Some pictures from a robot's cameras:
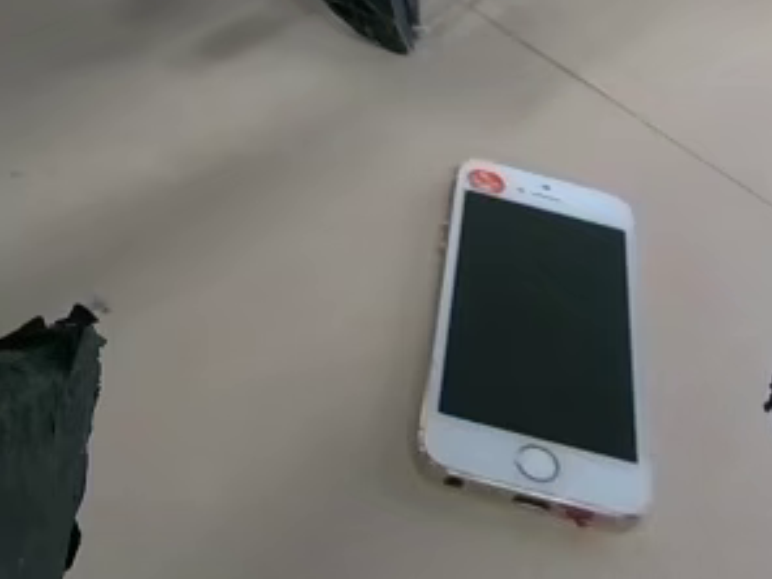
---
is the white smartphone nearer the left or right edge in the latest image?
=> right
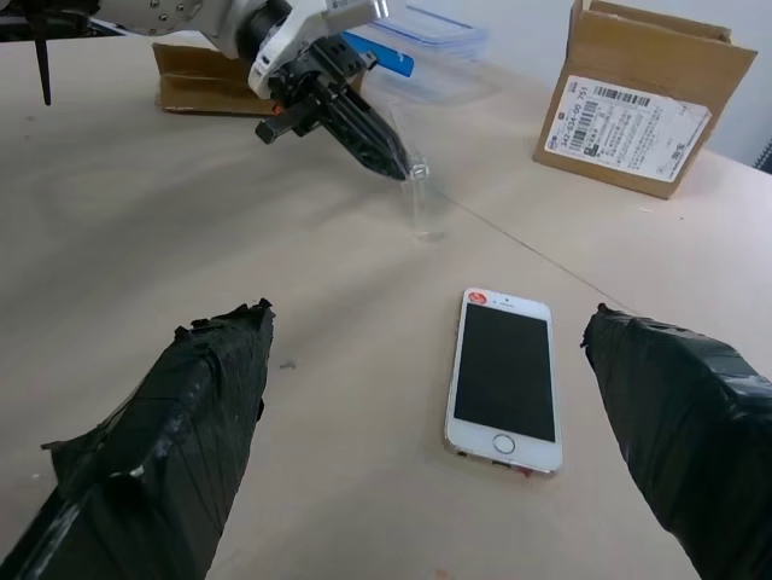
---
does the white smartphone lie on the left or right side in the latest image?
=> right
